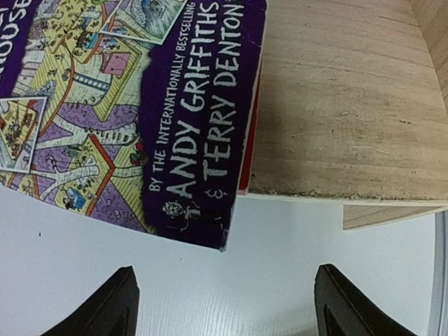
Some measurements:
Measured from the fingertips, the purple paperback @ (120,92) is 9.1 centimeters away.
